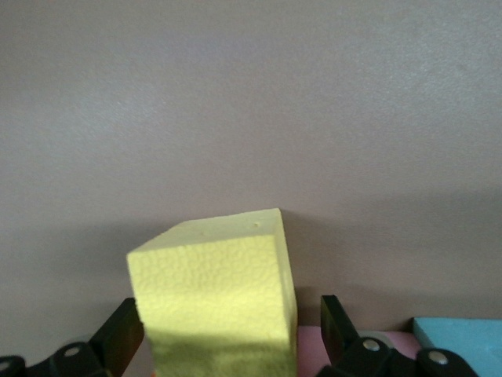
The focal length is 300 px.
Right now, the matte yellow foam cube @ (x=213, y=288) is 55 millimeters from the gripper tips.
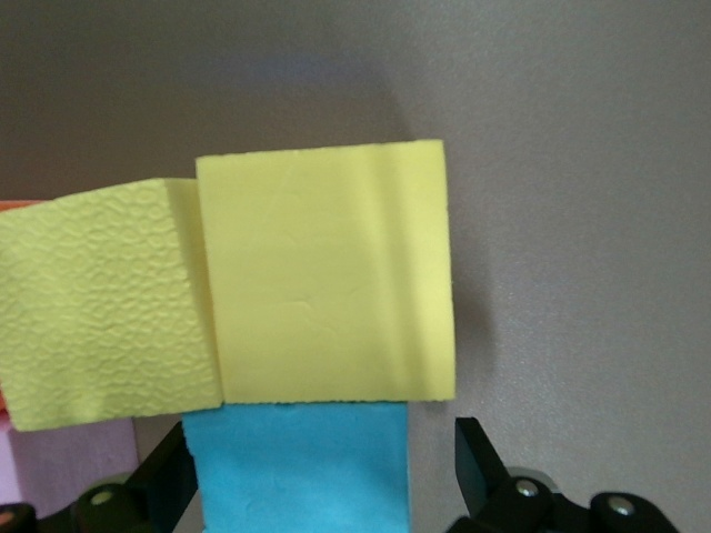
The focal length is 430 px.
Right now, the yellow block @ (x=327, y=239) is 92 millimeters from the gripper tips.
